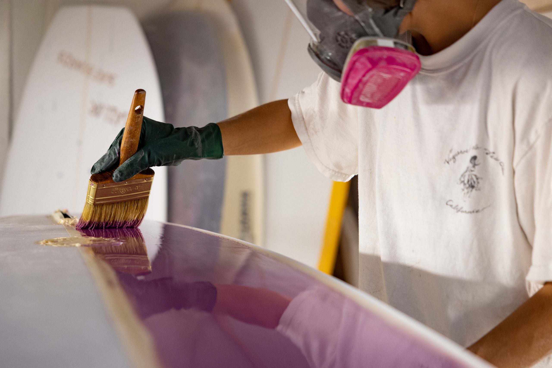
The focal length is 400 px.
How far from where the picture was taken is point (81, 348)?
0.39 meters

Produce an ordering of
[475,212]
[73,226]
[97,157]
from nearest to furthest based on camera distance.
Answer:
[475,212], [73,226], [97,157]

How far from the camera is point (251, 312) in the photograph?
1.74 ft

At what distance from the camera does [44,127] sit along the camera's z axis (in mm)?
2664

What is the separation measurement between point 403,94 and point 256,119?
0.41 m

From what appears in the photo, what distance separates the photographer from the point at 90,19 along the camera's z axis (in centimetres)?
277

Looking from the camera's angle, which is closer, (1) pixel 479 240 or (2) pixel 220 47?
(1) pixel 479 240

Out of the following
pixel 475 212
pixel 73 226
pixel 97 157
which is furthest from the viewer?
pixel 97 157

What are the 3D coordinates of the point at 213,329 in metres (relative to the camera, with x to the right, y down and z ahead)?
(-0.07, 0.17, 0.47)

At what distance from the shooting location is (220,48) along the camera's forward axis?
2877 millimetres

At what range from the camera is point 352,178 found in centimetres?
294

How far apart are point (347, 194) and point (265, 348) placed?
2.20 metres

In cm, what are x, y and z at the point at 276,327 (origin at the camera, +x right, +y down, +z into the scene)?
(0, 18, 50)

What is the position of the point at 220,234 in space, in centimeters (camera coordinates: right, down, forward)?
(-14, 13, 100)

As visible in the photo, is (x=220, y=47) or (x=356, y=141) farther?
(x=220, y=47)

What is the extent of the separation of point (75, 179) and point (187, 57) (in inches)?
45.7

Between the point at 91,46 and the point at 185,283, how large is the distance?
2688 millimetres

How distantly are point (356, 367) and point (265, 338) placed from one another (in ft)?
0.35

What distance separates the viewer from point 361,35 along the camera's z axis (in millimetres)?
777

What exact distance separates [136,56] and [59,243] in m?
2.29

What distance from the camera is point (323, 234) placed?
2639 millimetres

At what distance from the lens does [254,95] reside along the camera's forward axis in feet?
9.50
